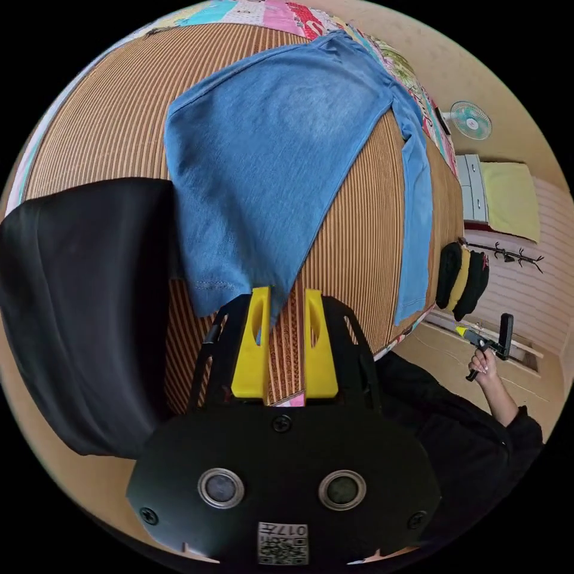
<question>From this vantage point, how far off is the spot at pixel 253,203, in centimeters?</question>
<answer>17.5</answer>
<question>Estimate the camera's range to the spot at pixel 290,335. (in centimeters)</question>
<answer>25.2</answer>
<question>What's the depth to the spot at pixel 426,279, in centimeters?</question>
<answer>51.3</answer>
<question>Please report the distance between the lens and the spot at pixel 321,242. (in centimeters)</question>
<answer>23.8</answer>
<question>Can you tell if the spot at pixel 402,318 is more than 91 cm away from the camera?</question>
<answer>no</answer>
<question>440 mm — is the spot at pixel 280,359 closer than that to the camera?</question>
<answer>yes</answer>
